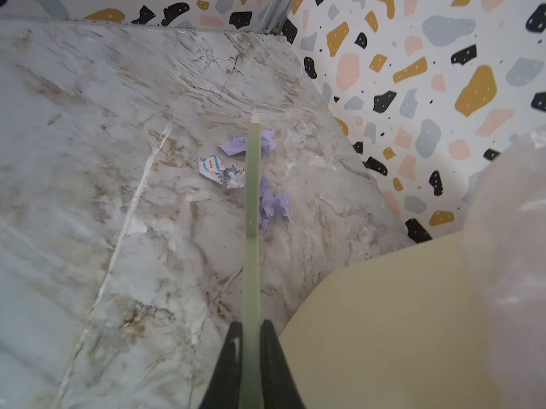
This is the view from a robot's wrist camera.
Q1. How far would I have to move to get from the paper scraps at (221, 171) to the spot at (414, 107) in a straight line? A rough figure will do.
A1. 14 in

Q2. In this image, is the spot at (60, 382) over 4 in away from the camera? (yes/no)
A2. yes

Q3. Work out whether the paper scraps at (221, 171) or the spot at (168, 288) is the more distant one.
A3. the paper scraps at (221, 171)

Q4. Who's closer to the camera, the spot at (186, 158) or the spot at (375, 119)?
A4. the spot at (186, 158)

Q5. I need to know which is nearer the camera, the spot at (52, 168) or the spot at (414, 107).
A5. the spot at (52, 168)

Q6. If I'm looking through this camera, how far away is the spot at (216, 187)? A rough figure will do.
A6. 11 in

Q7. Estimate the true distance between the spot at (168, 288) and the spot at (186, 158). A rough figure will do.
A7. 6 in

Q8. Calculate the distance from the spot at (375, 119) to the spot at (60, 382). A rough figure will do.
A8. 22 in

